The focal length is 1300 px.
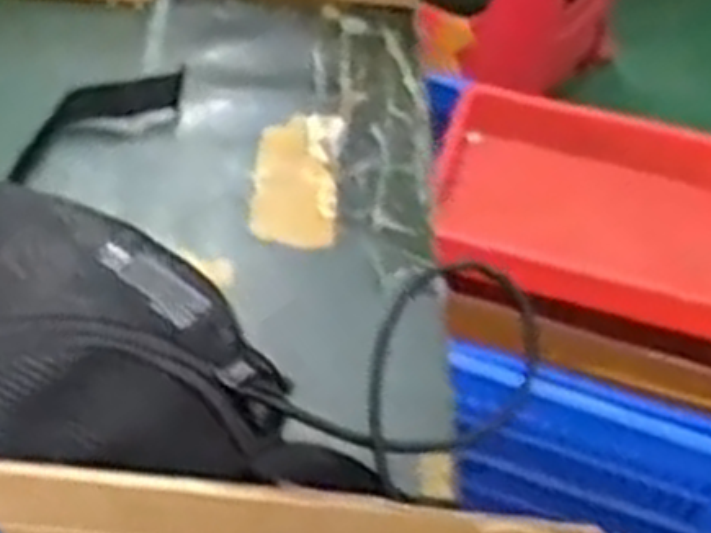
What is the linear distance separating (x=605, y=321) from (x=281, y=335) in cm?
71.0

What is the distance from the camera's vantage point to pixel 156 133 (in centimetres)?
73.5

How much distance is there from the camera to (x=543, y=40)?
178.2cm

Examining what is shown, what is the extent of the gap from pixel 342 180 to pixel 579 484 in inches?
25.55

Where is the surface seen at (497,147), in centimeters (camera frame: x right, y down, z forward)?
(14.8, -12.8, 145.7)

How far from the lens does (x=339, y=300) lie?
695mm

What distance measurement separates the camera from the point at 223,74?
2.567ft

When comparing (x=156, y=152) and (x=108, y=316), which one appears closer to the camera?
(x=108, y=316)

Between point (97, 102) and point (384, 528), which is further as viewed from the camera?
point (97, 102)

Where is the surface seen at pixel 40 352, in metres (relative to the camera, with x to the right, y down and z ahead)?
(-0.125, 0.035, 0.506)

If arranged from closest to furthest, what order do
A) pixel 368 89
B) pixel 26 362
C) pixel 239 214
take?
pixel 26 362 → pixel 239 214 → pixel 368 89

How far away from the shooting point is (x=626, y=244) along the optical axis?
4.406 feet

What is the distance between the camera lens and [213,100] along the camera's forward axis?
74.7 centimetres

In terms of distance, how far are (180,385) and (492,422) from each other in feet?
2.596

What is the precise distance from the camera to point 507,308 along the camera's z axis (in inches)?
52.12

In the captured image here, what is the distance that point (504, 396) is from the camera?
127.8 centimetres

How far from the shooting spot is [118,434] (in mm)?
532

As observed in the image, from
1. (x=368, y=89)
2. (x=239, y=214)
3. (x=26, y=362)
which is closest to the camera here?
(x=26, y=362)

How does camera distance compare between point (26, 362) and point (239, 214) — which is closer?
point (26, 362)

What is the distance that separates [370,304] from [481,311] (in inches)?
25.47

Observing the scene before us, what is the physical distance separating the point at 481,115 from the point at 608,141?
0.135m

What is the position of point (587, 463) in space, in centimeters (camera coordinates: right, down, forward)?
(21.0, 18.3, 127.6)

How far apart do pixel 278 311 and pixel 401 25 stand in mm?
260
